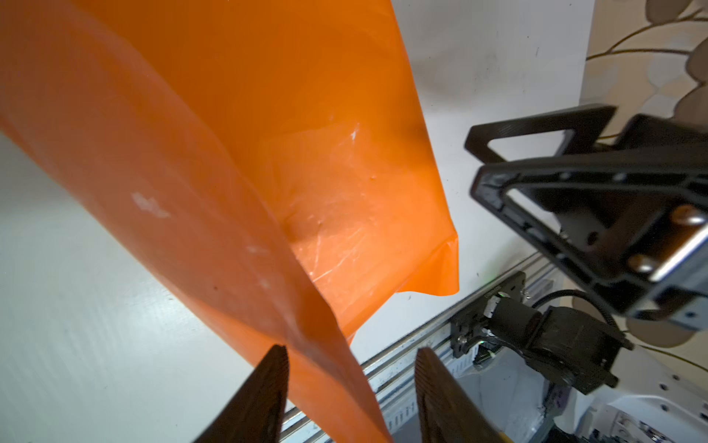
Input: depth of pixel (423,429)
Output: 3.3 inches
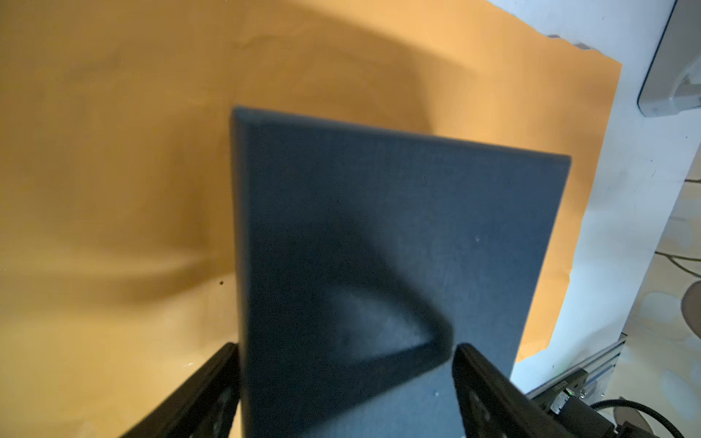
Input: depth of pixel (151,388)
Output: 4.8 inches
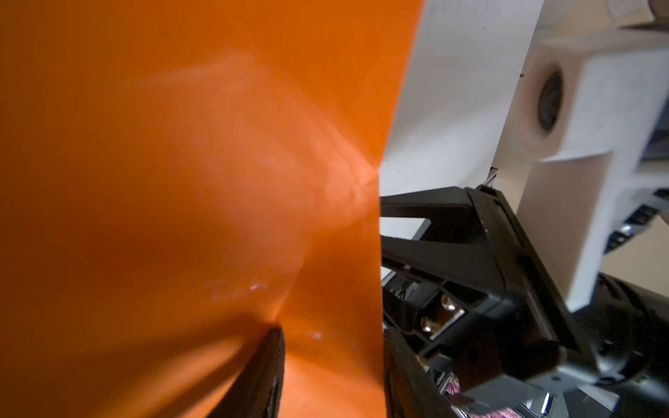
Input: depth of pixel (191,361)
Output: 3.3 inches
